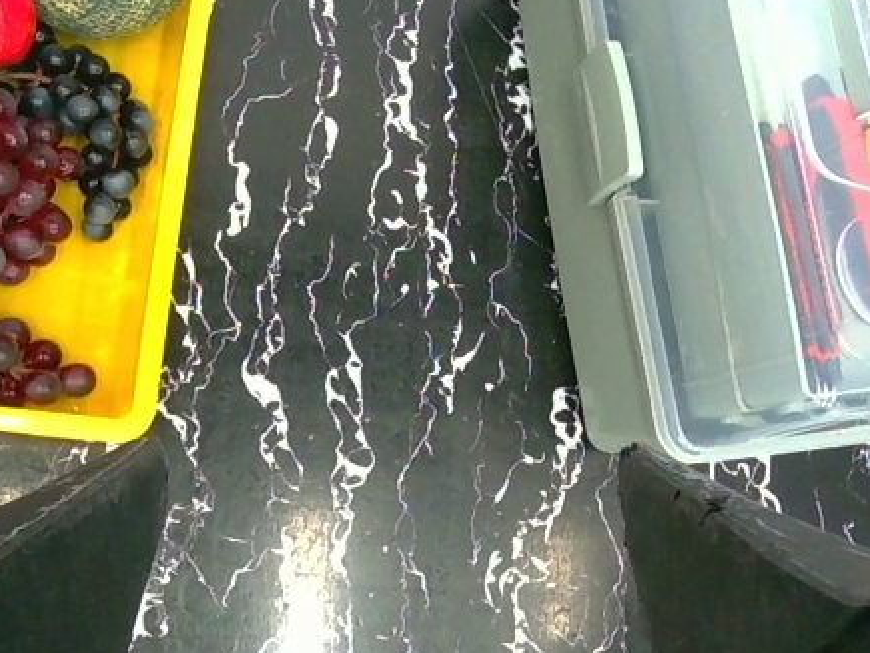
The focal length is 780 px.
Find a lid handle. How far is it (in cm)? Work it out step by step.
Location: (601, 74)
Opposite edges: (604, 43), (616, 190)
Size in pixels = √((616 − 604)² + (190 − 43)²) = 147 px
True size ≈ 9.0 cm
Depth = focal length × true size / size in pixels = 780 × 9.0 / 147 = 47.8 cm
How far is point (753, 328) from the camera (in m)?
0.40
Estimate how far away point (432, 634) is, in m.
0.50
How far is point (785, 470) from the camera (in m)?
0.61
